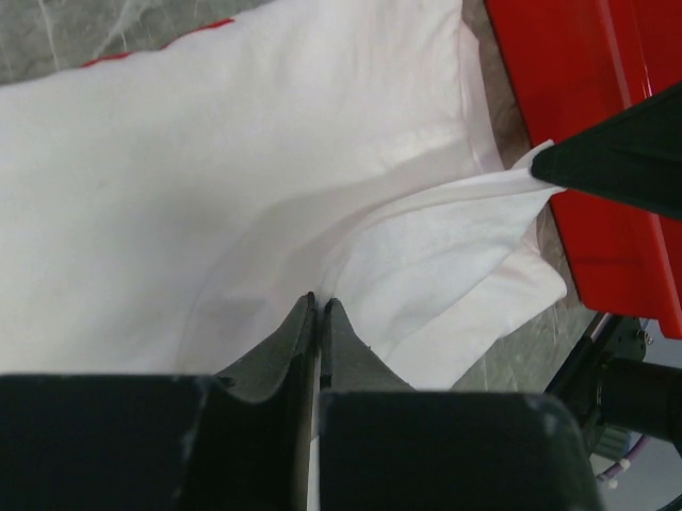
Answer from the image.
How far does pixel (421, 64) lie from the point of view of this shot (centimetres)? Number only. Answer: 25.2
How far does pixel (26, 231) lie from the point of view of this shot (centimetres)? Number only. Answer: 14.7
How far does pixel (557, 262) lie from the point of view of this shot (centimetres)? Number only. Answer: 36.2
How far does pixel (127, 188) lie from the point of view of this shot (centimetres)? Number only. Answer: 16.7
How far does pixel (259, 358) lie from the point of view of this shot (centimetres)? Number only. Answer: 9.0
How far does pixel (374, 78) lie from the point of view of this shot (centimetres)? Number only. Answer: 23.2
